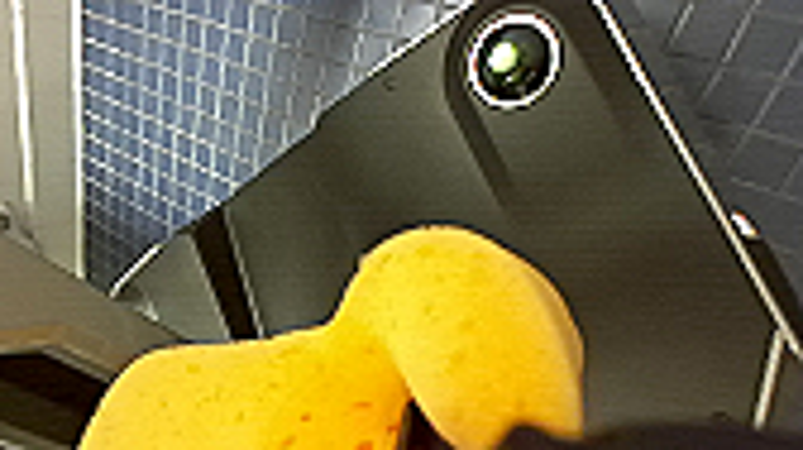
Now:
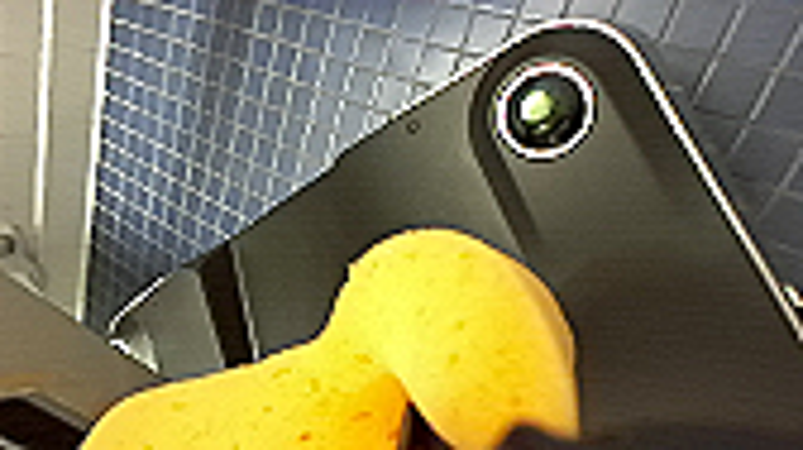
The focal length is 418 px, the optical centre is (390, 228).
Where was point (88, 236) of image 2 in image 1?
[80, 211]
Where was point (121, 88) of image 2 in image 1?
[98, 57]
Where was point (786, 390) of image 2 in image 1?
[730, 310]
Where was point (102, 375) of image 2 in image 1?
[116, 330]
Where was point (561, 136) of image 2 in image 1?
[528, 86]
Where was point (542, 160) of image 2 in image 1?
[512, 110]
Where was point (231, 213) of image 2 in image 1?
[221, 179]
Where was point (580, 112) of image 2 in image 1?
[547, 60]
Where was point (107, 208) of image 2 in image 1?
[95, 179]
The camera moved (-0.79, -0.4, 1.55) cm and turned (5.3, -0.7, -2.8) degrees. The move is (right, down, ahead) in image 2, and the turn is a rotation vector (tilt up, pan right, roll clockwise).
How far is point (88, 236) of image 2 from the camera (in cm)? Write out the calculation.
In image 1: (80, 211)
Lens distortion: small
Without the rotation = (80, 211) rotated by (-5.3, 0.7, 2.8) degrees = (88, 235)
Parallax in y = 235 - 236 = -1 px, too small to triangulate
Depth by eye ≈ 104.9 cm
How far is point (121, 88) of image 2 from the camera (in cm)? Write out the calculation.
In image 1: (98, 57)
Lens distortion: small
Without the rotation = (98, 57) rotated by (-5.3, 0.7, 2.8) degrees = (123, 89)
Parallax in x = 123 - 121 = 2 px, too small to triangulate
Depth by eye ≈ 90.1 cm
